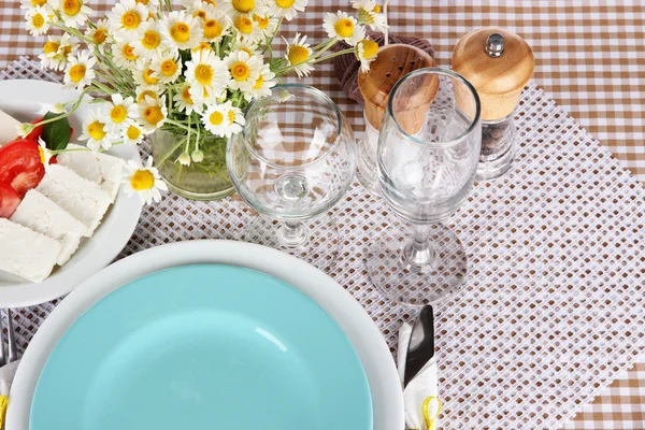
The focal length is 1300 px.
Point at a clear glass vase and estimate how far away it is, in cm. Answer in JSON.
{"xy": [195, 173], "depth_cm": 95.0}
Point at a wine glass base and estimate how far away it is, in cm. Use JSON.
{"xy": [415, 274], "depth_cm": 95.2}
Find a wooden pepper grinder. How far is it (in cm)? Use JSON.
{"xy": [495, 89], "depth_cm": 88.3}
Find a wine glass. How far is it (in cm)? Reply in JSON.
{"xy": [425, 184], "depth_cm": 88.4}
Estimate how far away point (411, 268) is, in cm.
95.5
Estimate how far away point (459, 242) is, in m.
0.956
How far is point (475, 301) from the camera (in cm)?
93.8
